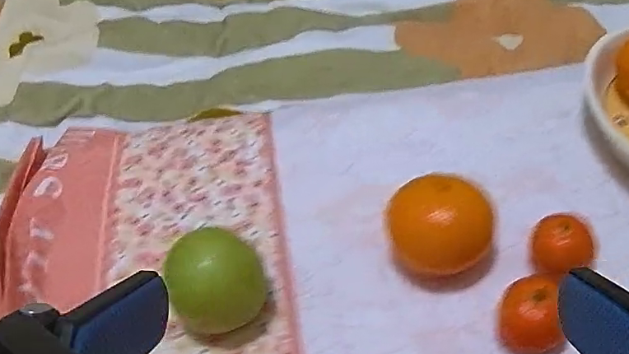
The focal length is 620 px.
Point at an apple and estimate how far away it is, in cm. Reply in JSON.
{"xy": [215, 279], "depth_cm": 28.4}
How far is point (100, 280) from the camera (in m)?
0.332
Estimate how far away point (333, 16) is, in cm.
85.7
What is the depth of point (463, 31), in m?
0.814
